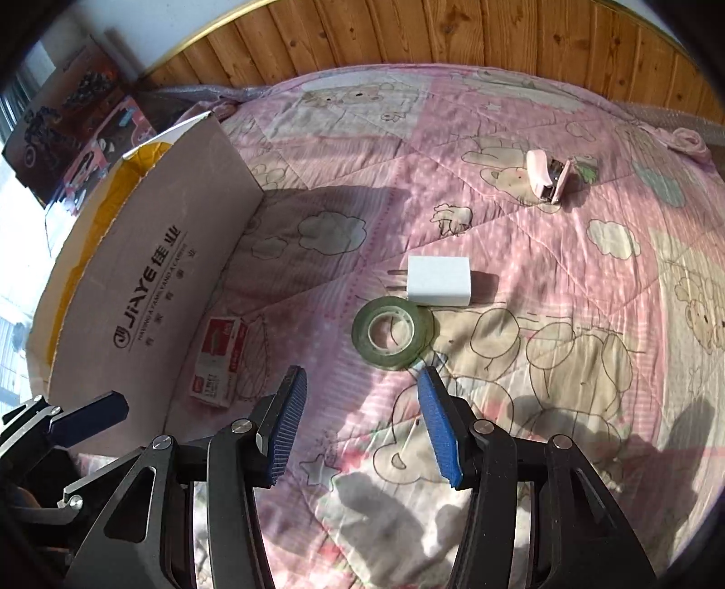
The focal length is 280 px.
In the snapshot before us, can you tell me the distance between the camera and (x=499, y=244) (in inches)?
7.67

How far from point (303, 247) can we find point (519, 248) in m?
0.180

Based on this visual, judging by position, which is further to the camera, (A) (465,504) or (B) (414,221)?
(B) (414,221)

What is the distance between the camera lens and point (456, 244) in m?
0.204

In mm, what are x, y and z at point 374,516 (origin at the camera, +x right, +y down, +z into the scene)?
(10, 134, 135)

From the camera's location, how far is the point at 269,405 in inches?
3.74

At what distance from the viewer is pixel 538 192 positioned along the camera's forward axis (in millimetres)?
200

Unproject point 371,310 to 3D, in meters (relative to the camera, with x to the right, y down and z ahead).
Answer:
(0.009, 0.007, 0.191)

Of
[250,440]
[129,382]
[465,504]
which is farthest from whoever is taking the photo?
[129,382]

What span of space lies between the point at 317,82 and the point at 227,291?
0.443m

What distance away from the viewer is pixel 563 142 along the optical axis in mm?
229

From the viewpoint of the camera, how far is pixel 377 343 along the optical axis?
185mm

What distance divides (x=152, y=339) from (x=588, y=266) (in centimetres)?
35.8

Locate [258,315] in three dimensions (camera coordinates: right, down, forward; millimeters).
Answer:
(-83, 13, 219)

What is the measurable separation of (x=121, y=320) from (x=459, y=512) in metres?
0.263

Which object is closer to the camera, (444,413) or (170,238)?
(444,413)

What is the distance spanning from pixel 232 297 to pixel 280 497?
17.2 cm

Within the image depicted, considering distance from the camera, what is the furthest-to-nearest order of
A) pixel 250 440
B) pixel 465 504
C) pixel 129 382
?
pixel 129 382
pixel 465 504
pixel 250 440

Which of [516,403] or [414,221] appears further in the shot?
[414,221]

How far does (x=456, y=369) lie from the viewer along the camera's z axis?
16.5 centimetres

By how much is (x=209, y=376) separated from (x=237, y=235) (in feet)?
0.476

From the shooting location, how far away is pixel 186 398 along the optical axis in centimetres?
20.1

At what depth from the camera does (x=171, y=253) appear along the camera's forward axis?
188mm
